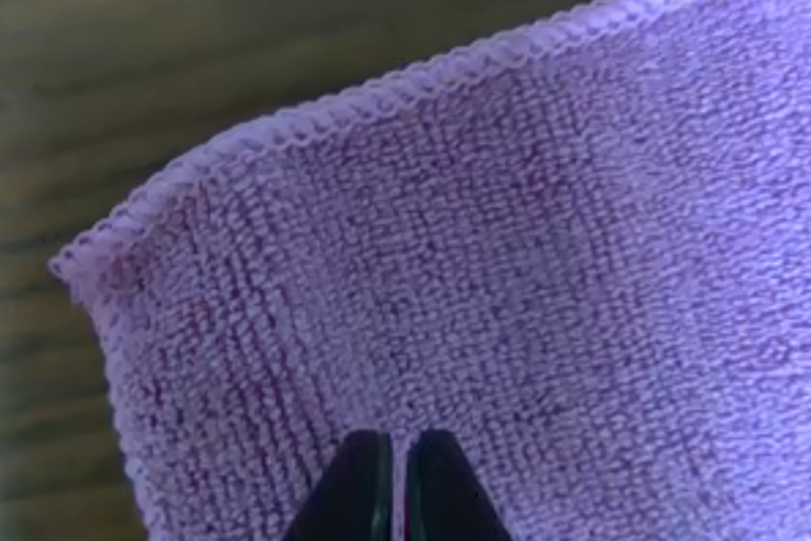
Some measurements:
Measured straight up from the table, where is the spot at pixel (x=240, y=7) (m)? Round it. 0.00 metres
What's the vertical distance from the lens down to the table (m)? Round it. 0.11 metres
